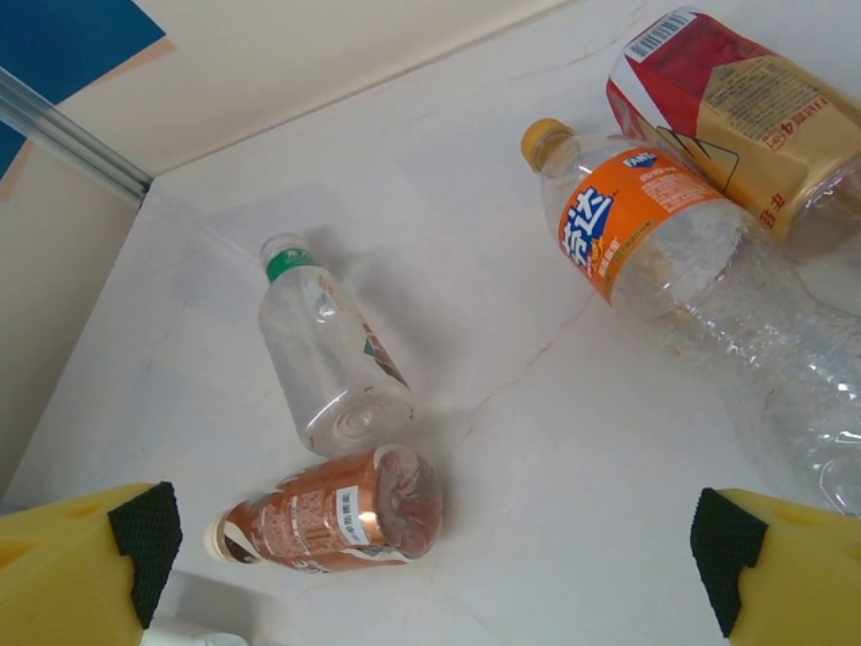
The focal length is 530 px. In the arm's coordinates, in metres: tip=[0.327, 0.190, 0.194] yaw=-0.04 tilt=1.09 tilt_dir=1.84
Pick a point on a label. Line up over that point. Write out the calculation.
Label: pixel (641, 187)
Where the gripper would land: (642, 589)
Error right in the picture ~ 0.043 m
Error up in the picture ~ 0.155 m
Picture right, in the arm's axes = (cos(yaw), sin(yaw)) = (cos(-0.04), sin(-0.04)) = (0.999, -0.040)
Picture up, in the arm's axes = (-sin(yaw), cos(yaw)) = (0.040, 0.999)
Move = error right * picture right + error up * picture up = 0.043 * (0.999, -0.040) + 0.155 * (0.040, 0.999) = (0.049, 0.153) m
Target = tip + move = (0.327, 0.190) + (0.049, 0.153) = (0.376, 0.343) m
Distance to move = sqrt(0.049**2 + 0.153**2) = 0.161 m
Lined up already (within 0.02 m)? 0.161 >= 0.02, so no
